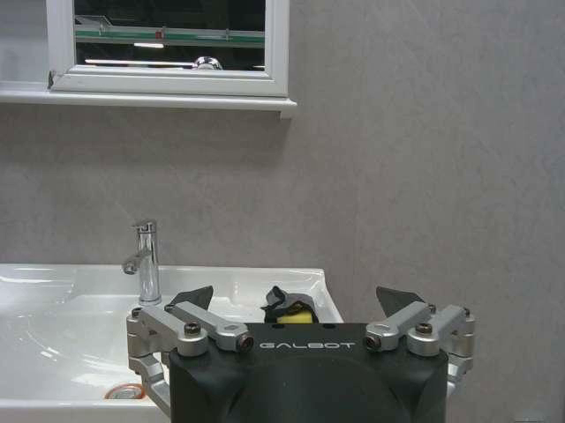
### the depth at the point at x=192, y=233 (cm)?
I'd say 84.2 cm.

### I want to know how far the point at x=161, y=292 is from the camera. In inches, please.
Roughly 32.3 in from the viewpoint.

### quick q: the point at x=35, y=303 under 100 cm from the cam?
yes

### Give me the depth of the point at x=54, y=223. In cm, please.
The depth is 82.8 cm.

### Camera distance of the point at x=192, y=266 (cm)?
Somewhere near 84.1 cm.

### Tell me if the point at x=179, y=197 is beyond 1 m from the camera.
no

